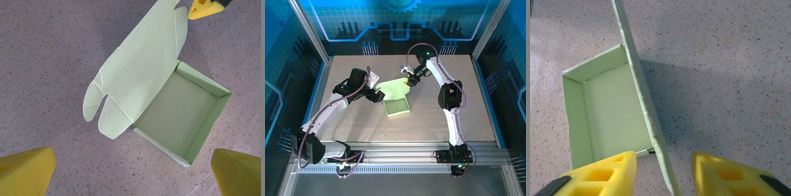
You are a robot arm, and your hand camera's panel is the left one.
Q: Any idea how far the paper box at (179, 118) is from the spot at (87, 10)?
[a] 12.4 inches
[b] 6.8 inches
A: a
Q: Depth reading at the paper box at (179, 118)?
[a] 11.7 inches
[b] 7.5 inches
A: a
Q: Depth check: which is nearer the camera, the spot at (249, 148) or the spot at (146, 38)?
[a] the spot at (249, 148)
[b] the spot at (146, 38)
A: b
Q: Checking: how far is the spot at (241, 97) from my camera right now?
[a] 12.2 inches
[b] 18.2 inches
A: a
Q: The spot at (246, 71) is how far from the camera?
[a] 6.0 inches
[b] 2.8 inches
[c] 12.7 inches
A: c
